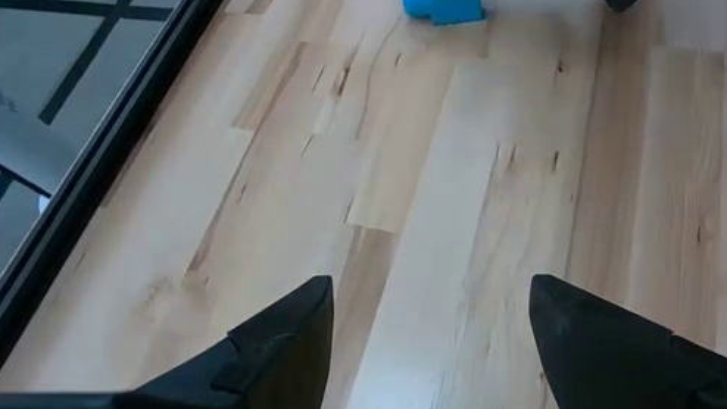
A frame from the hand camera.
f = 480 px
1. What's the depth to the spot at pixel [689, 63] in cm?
30.7
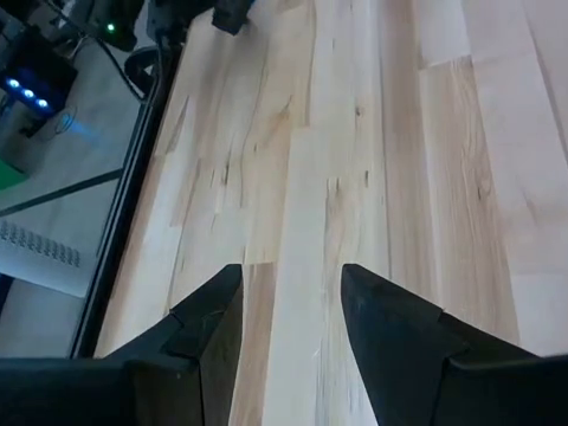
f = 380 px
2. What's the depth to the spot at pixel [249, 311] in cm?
33.8
